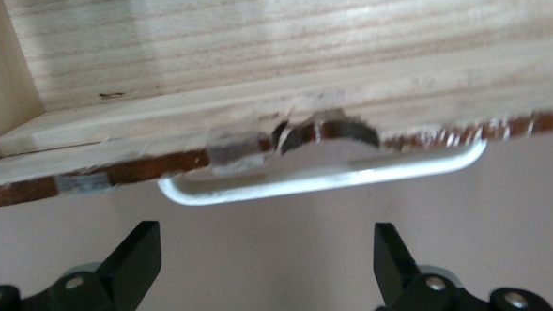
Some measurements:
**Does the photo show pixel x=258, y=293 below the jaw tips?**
yes

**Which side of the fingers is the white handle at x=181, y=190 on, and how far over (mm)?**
46 mm left

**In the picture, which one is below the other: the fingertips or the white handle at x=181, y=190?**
the fingertips

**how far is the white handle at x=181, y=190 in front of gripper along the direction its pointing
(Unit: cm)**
2.4 cm

